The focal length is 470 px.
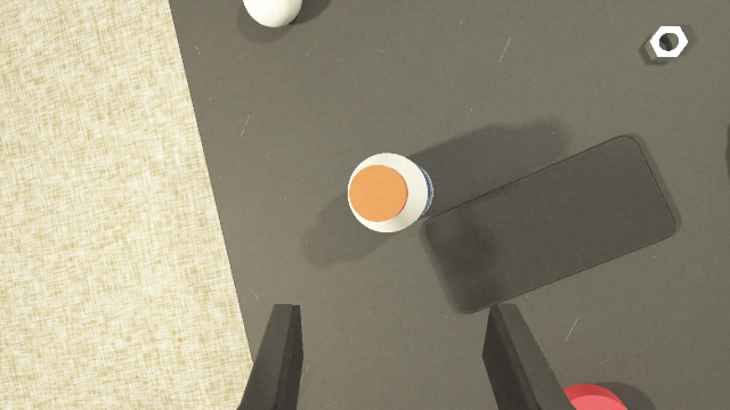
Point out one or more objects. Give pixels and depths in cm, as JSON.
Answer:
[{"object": "bottle", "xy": [389, 193], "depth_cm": 24.4}, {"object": "nut", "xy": [675, 41], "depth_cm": 31.1}, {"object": "phone", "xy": [549, 224], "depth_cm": 32.7}]

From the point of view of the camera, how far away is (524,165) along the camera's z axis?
1.104ft

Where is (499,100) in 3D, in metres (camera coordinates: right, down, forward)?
(0.096, -0.075, 0.338)

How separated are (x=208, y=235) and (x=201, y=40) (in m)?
1.058

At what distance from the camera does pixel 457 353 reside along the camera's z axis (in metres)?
0.350

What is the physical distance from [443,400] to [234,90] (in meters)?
0.288

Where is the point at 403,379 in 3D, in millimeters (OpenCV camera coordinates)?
(29, 133, 358)

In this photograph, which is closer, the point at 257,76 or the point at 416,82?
the point at 416,82

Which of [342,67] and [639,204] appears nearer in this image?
[639,204]

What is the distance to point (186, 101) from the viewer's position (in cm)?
136.4

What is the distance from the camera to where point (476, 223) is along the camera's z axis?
13.23 inches

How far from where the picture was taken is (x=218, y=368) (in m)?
1.372

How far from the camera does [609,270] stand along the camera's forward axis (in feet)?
1.076

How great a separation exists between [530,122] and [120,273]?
1.410 metres

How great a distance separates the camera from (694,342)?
319 mm

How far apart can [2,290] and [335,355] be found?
1614mm

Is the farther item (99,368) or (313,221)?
(99,368)

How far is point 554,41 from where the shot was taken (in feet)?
1.082
